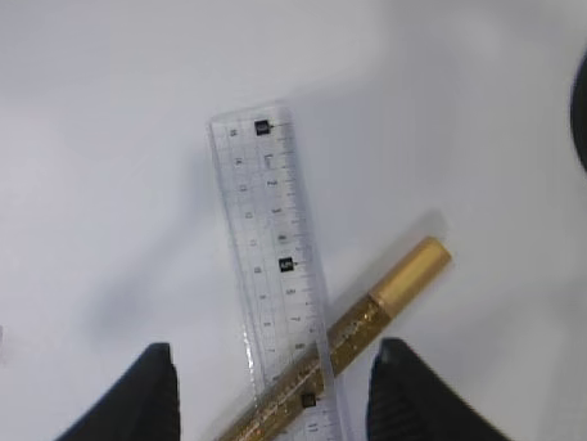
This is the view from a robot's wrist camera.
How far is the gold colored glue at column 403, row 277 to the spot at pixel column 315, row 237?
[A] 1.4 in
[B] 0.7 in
A
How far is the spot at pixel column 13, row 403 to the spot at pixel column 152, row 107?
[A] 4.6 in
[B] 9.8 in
A
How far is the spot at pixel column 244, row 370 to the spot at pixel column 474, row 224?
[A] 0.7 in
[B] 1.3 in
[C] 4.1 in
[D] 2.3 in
C
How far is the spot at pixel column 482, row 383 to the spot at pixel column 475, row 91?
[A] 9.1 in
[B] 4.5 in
B
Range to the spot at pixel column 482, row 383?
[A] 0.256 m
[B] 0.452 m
A
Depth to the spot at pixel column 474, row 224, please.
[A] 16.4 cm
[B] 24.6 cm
B
